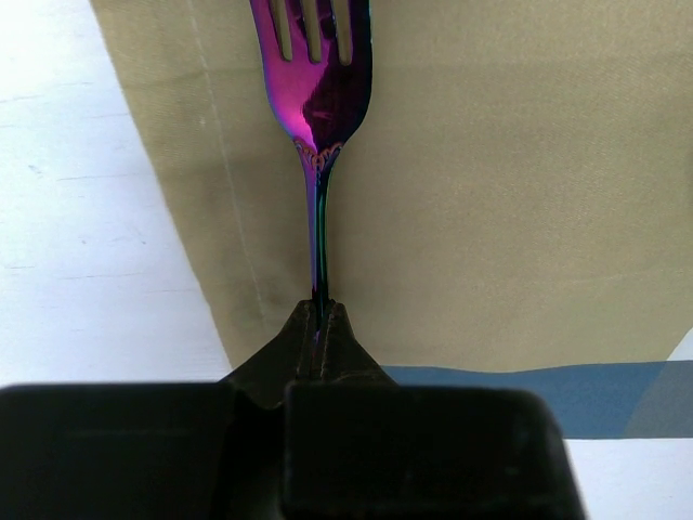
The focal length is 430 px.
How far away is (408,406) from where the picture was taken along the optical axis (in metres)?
0.033

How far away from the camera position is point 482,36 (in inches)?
3.84

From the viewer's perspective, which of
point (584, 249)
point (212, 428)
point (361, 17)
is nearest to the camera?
point (212, 428)

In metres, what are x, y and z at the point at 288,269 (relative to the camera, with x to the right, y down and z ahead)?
(-0.017, 0.002, 0.146)

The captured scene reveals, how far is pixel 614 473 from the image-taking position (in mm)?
254

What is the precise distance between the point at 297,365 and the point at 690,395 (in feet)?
0.677

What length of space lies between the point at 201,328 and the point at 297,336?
0.250ft

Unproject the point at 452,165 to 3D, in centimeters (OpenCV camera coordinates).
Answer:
(3.2, -2.8, 11.9)

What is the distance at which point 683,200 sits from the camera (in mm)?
126

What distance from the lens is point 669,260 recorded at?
0.141 m

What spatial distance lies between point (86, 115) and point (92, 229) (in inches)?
1.57

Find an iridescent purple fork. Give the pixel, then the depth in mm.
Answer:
[319, 98], 102 mm

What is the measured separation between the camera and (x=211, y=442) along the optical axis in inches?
1.45

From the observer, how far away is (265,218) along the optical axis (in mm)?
132

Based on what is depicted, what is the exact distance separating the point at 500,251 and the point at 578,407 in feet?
0.378

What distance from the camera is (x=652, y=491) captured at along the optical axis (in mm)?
271

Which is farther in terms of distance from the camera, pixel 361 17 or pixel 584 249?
pixel 584 249

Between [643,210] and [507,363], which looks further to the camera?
[507,363]
